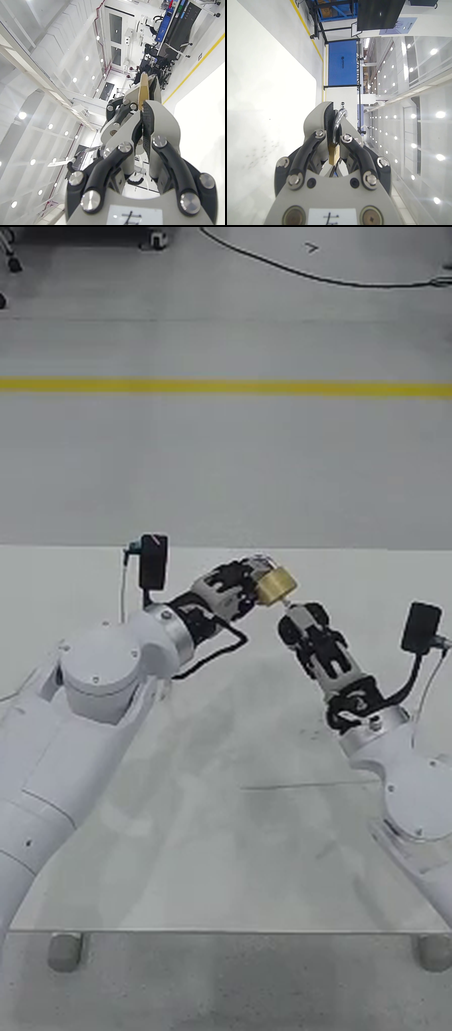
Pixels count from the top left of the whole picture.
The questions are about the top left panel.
[request] Compute the depth of the spot at (0, 140) in camera coordinates.
[reply] 3.77 meters.
[request] In this picture, how far from the camera is the spot at (197, 135)?
[reply] 0.39 meters.
[request] I need to know if the spot at (92, 125) is closer than 3.7 meters to the camera. Write 1 for yes and 0 for no.
[reply] 0
[request] Depth reading at the spot at (196, 120)?
[reply] 0.41 meters.
